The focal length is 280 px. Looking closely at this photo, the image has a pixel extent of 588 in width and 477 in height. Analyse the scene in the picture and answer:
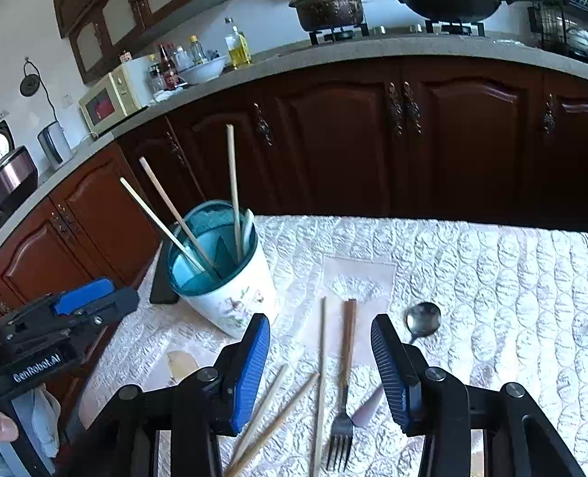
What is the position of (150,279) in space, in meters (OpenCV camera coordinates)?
(-0.283, 0.077, 0.487)

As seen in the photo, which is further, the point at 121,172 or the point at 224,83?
the point at 121,172

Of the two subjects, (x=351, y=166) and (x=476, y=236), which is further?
(x=351, y=166)

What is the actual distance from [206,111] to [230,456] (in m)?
0.92

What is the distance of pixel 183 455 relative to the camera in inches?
1.92

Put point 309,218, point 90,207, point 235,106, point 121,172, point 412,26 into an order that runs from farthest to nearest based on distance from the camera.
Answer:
point 121,172
point 90,207
point 235,106
point 412,26
point 309,218

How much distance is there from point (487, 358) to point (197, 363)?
35.4cm

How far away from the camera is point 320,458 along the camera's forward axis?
0.20 meters

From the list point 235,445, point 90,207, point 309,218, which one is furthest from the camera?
point 90,207

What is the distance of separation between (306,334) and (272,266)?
12.5cm

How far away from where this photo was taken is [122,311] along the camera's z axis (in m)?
0.16

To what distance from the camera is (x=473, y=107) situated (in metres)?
0.54

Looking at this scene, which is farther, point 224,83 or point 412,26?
point 224,83

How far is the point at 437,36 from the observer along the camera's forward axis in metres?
0.47

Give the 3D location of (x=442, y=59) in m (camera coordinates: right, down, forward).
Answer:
(0.346, -0.445, 0.497)

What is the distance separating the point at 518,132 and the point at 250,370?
0.83 m

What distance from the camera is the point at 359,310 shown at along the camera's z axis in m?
0.32

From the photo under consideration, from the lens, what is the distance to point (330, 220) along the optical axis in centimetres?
38.8

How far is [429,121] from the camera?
0.62 meters

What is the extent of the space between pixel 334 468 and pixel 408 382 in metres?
0.21

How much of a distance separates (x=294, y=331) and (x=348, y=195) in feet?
2.10

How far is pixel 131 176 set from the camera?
114.5 cm

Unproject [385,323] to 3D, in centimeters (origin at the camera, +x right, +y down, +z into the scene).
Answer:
(3.9, 3.6, 10.9)
